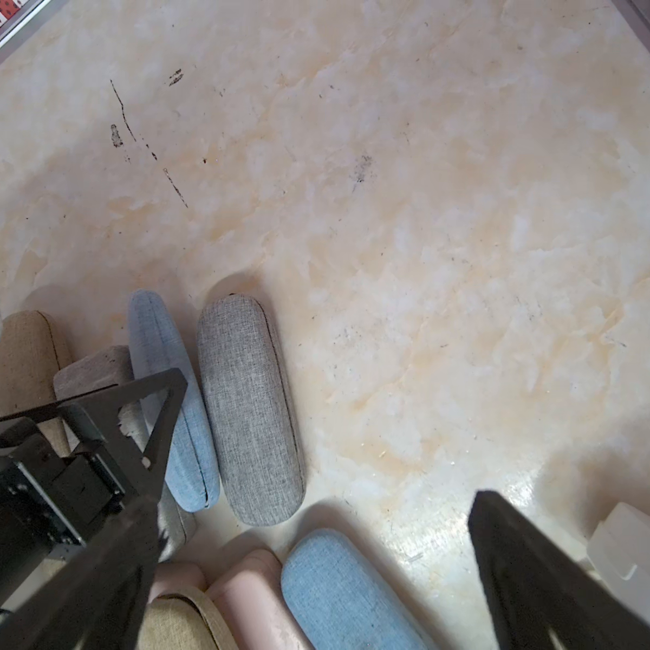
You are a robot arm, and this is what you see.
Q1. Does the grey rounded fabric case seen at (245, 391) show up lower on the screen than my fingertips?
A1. no

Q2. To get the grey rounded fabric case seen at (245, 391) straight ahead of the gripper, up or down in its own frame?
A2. down

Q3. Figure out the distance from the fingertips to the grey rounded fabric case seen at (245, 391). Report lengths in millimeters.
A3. 178 millimeters

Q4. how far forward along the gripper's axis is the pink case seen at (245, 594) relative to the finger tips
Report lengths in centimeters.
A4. 9.1 centimeters

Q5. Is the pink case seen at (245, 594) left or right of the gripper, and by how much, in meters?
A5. left: 0.050 meters

